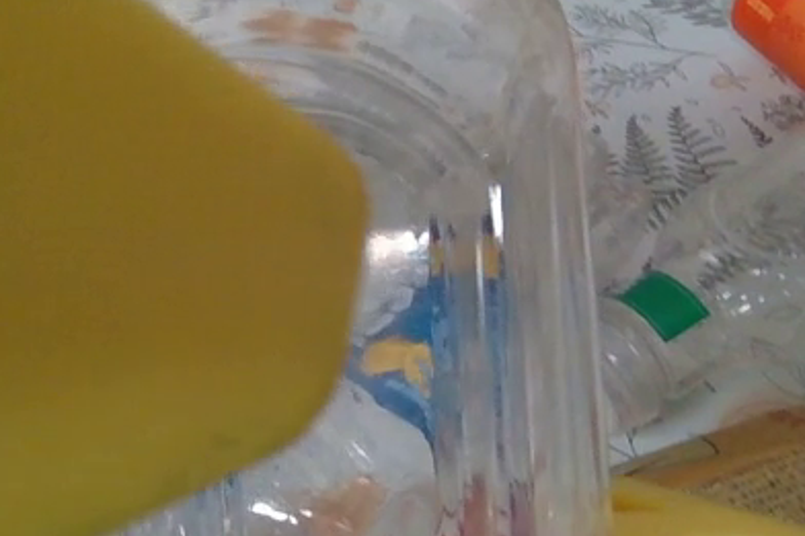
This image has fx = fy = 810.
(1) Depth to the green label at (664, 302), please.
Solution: 26.6 centimetres
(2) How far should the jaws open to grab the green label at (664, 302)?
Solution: 2.2 centimetres
